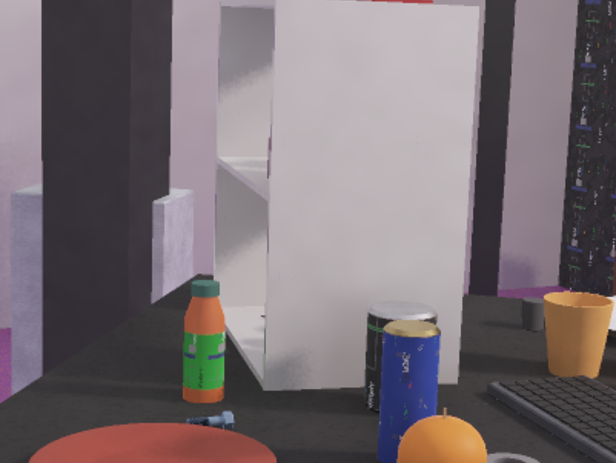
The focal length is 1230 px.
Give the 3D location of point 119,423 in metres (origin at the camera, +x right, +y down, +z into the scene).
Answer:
(-0.190, 0.193, 1.251)

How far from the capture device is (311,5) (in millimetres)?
1313

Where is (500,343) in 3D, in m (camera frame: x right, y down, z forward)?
(0.253, 0.148, 1.613)

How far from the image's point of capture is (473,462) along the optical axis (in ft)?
3.413

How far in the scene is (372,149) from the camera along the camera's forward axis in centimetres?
135.5

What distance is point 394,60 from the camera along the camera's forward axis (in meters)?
1.344

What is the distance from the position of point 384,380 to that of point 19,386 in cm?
174.6

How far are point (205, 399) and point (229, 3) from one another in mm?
543

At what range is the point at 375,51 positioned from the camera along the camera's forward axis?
133.7 cm

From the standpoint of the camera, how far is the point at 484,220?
272.8cm

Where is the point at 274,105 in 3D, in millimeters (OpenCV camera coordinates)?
(-36, -135, 1322)

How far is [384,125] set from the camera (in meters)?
1.354

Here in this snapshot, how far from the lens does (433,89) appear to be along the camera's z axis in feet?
4.460

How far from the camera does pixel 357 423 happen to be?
50.06 inches
